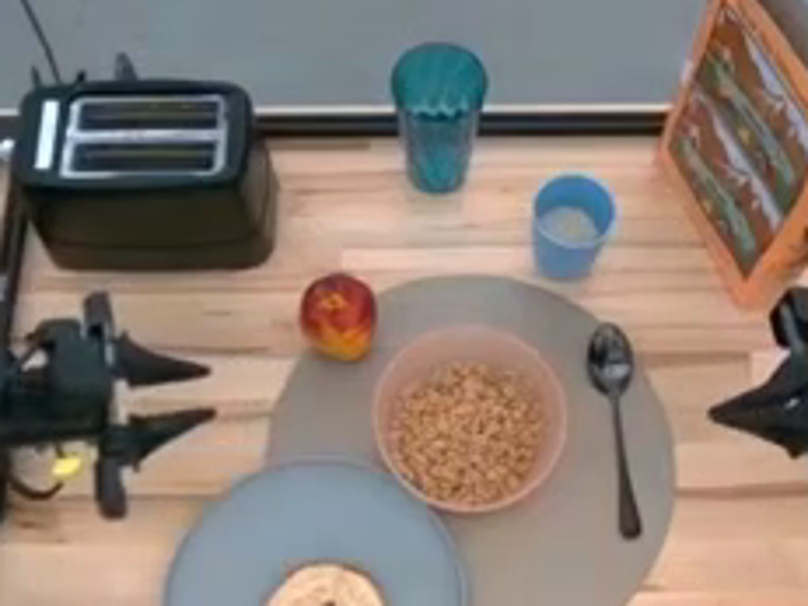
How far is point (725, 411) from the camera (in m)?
0.855
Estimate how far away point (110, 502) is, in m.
0.842
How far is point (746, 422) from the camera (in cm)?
85.2
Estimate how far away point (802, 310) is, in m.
0.868
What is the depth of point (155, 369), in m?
0.919
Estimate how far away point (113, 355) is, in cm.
91.6
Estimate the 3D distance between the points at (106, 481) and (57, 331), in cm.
12.0
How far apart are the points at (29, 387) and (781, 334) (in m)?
0.607
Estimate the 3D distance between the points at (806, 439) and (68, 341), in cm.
56.2
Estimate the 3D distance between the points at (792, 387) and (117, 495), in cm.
52.0
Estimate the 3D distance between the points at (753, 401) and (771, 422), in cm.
2.2
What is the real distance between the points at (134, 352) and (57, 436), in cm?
8.8
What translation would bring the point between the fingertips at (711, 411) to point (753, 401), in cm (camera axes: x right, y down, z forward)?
3.2, -0.8, 0.0
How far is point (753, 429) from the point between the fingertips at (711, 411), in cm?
3.6
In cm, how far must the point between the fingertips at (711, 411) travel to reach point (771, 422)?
4.4
